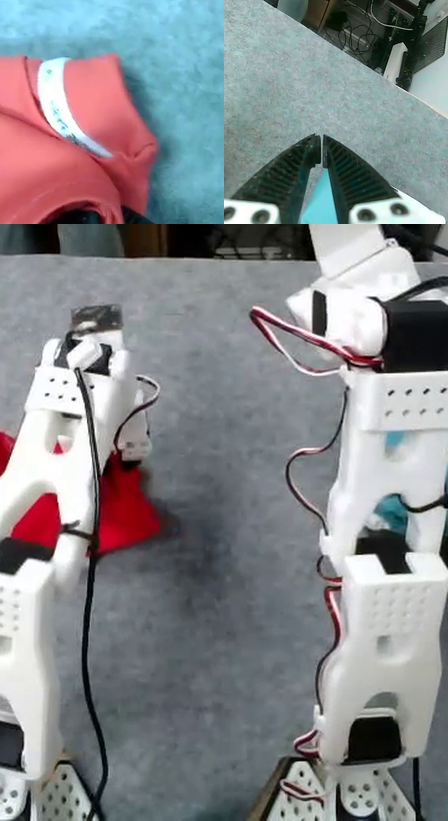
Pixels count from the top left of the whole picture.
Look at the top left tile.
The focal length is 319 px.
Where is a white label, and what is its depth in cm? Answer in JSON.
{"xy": [60, 107], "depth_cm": 11.5}
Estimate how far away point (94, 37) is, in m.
0.13
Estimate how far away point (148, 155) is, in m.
0.13
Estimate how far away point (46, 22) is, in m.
0.13
